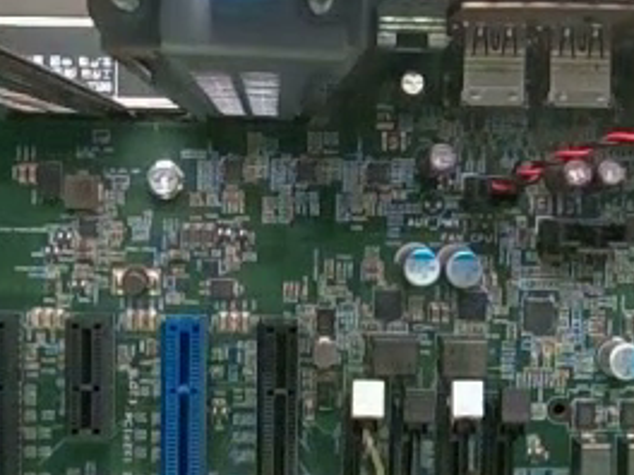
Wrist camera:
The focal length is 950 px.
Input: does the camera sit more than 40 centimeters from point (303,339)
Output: no
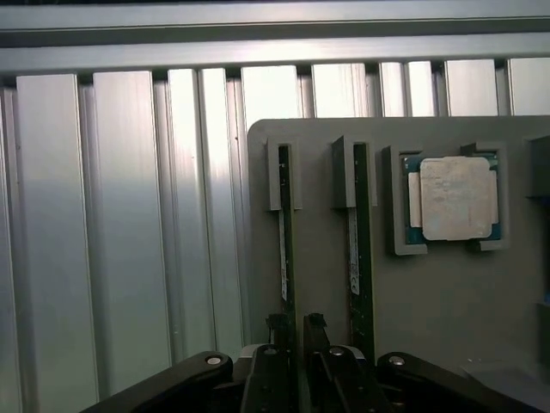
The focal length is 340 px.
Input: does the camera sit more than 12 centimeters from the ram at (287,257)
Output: yes
